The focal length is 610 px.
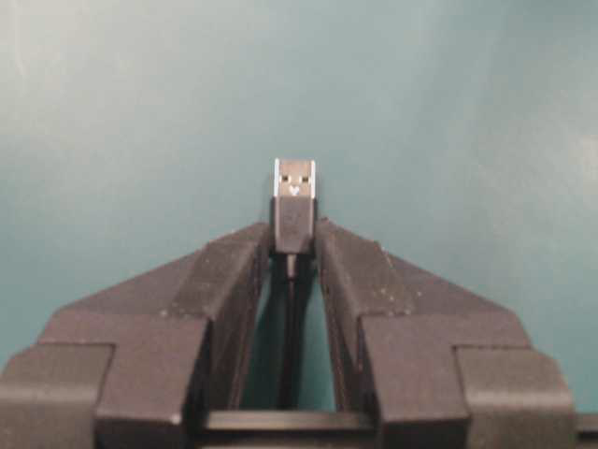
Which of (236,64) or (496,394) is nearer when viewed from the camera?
(496,394)

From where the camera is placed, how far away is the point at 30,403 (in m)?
0.068

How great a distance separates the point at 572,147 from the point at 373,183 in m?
0.059

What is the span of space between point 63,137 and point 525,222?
0.129 meters

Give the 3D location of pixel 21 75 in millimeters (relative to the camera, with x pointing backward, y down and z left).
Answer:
(-170, -44, 77)

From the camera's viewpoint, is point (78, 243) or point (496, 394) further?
point (78, 243)

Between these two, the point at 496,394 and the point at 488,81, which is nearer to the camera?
the point at 496,394

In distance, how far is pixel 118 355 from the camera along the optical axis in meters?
0.077

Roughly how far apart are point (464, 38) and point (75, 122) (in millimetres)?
116

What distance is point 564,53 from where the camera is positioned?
0.182m

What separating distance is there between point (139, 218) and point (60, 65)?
0.051 m

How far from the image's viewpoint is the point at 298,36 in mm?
180

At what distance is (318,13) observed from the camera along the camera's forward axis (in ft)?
0.597

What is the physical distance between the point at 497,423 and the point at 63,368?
5.1 cm

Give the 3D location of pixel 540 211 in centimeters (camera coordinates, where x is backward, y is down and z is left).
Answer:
(-16.7, -0.6, -6.7)

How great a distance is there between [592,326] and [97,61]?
0.496 feet

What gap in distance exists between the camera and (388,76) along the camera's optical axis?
0.178m

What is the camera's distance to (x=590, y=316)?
0.154 metres

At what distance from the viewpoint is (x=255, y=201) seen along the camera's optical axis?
164 mm

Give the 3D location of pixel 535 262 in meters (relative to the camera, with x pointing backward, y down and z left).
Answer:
(-0.161, 0.008, -0.064)

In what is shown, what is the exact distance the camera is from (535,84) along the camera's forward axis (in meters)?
0.179
